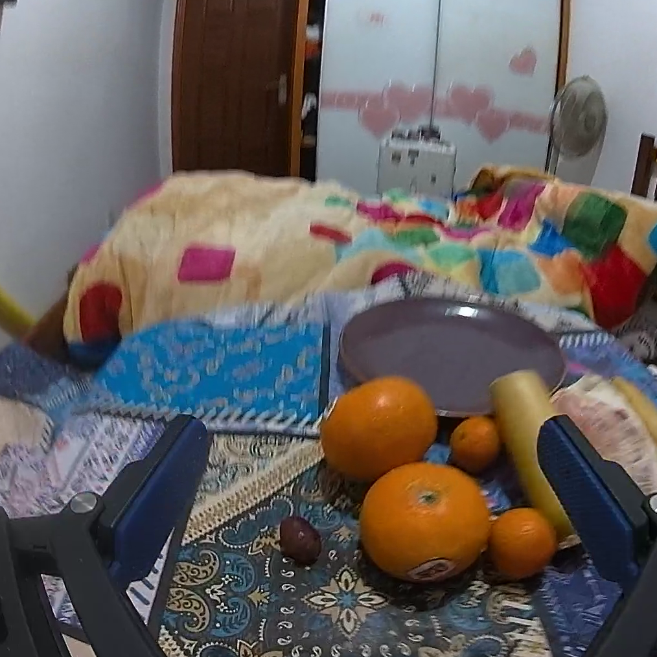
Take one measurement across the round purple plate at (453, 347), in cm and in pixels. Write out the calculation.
True span ≈ 18.8 cm
Edge pixels: (340, 344), (564, 372)
Apparent span = √((564 - 340)² + (372 - 344)²) = 226 px
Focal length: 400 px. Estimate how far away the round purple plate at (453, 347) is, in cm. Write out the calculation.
Depth = focal length · true span / apparent span = 400 · 18.8 / 226 = 33.3 cm
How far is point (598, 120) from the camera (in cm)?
158.3
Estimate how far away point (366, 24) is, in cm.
173.6
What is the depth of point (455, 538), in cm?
14.6
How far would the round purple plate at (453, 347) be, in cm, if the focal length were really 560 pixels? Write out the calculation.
Depth = focal length · true span / apparent span = 560 · 18.8 / 226 = 46.6 cm
